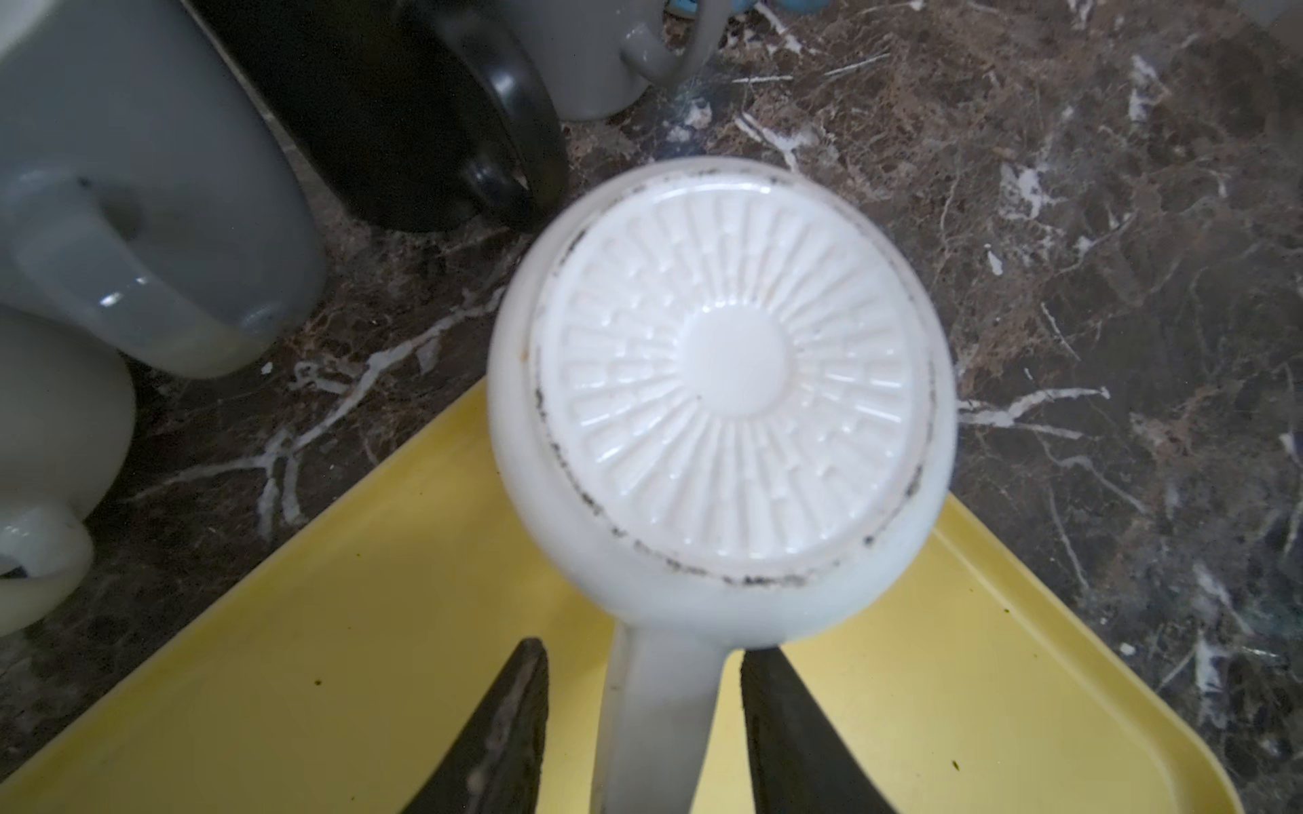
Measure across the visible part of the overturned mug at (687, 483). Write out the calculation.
Physical span: about 8.0 cm
Endpoints: (526, 528), (955, 409)
Apparent span = sqrt((955 - 526)^2 + (528 - 409)^2) = 445 px
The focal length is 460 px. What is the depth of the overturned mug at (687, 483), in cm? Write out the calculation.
Distance from the camera = focal length * physical span / apparent span = 460 * 8.0 / 445 = 8.3 cm
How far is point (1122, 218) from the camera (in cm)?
21.7
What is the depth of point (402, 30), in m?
0.12
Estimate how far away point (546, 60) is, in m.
0.17
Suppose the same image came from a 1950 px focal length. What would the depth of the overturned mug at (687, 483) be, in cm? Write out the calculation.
Distance from the camera = focal length * physical span / apparent span = 1950 * 8.0 / 445 = 35.1 cm
